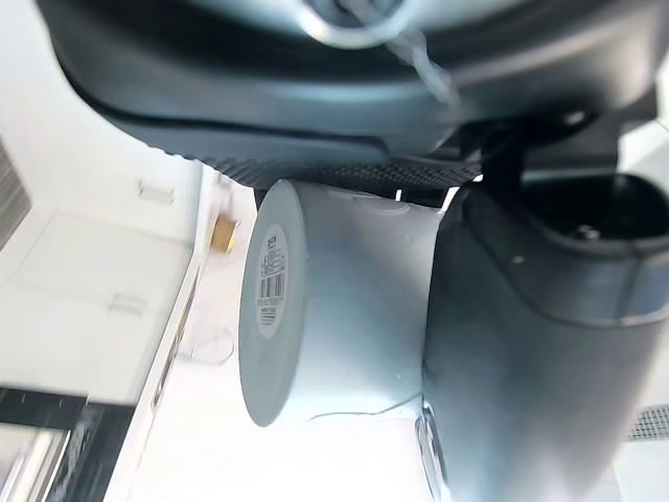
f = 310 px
the barcode label located at (271,278) depth from viewpoint (m) ... 0.080
pixel (279,389) z-depth (m) ... 0.069
pixel (350,341) depth (m) ... 0.065
pixel (280,210) distance from lens (m) ... 0.079
